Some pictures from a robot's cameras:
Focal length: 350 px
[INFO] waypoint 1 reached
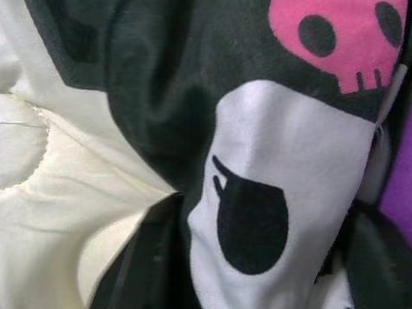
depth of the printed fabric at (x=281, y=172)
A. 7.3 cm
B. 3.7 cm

A

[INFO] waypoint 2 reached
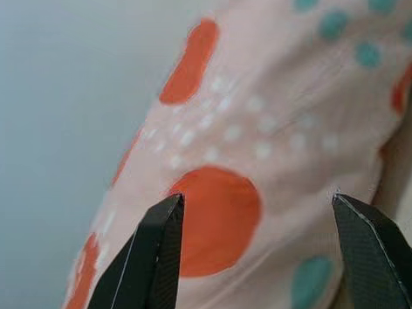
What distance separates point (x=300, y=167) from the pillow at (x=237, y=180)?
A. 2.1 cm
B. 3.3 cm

B

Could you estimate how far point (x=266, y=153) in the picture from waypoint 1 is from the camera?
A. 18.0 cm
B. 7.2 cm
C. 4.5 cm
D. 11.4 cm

B

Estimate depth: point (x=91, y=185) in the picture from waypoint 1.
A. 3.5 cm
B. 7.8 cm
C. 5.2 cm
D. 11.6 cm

D

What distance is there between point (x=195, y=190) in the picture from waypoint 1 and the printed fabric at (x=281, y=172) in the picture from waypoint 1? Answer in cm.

2.9 cm

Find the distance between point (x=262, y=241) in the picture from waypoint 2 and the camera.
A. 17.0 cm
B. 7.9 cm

A

